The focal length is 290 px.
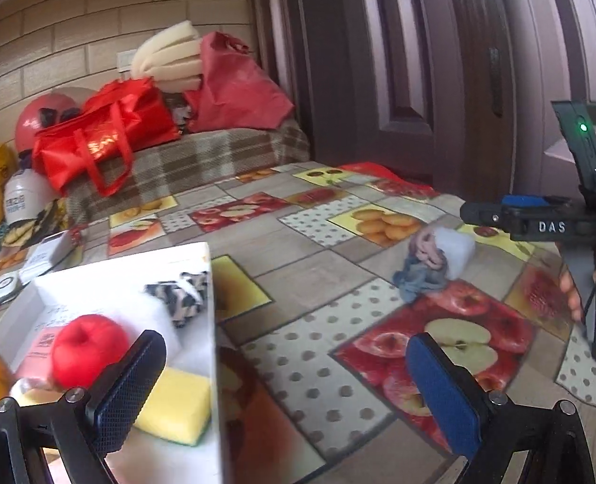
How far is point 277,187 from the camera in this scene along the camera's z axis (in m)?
0.604

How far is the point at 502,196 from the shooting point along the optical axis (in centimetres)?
49.4

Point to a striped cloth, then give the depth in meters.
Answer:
(180,294), 0.227 meters

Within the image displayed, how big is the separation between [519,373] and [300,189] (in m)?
0.494

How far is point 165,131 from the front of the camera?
71.0cm

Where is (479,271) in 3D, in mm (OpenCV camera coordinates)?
(200, 30, 275)

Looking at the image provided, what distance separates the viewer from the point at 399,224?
1.317 ft

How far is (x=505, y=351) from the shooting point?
176mm

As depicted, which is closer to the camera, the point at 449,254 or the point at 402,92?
the point at 449,254

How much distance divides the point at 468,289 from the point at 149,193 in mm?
748

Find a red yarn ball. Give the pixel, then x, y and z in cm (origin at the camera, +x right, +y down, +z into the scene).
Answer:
(90, 356), at (-13.5, 7.3, 14.3)

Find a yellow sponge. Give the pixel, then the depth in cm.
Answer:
(175, 407), 13.2 cm

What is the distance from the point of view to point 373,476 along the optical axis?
0.379ft

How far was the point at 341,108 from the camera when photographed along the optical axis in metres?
0.912

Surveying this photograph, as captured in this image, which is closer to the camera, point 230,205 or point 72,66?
point 230,205

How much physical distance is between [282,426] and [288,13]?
108.3cm

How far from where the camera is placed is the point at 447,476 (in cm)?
10.5

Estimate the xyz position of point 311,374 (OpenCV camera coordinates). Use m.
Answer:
(0.010, 0.092, 0.189)

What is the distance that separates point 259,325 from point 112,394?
0.180m
